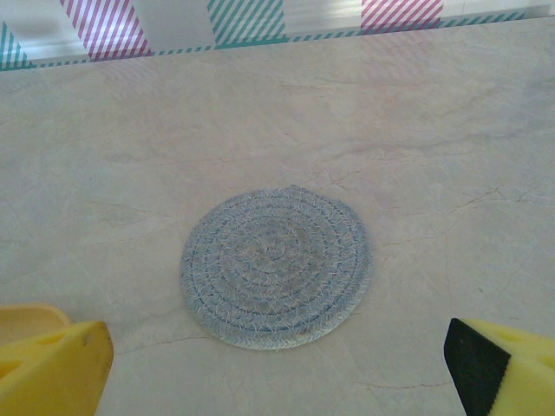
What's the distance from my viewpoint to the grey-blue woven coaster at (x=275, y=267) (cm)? 19.1
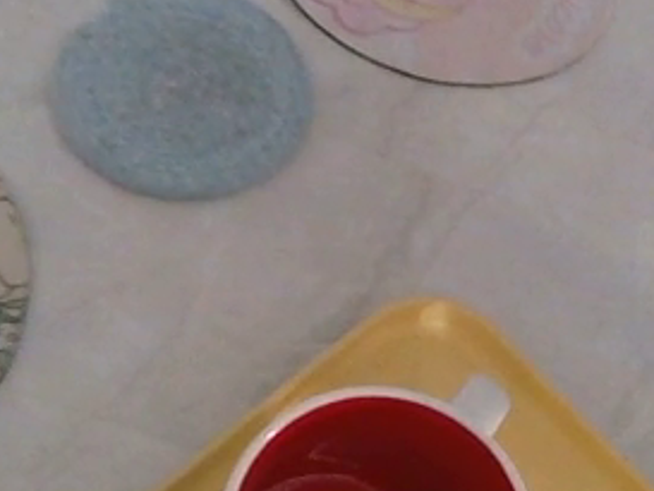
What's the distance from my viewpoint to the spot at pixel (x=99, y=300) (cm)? 34.4
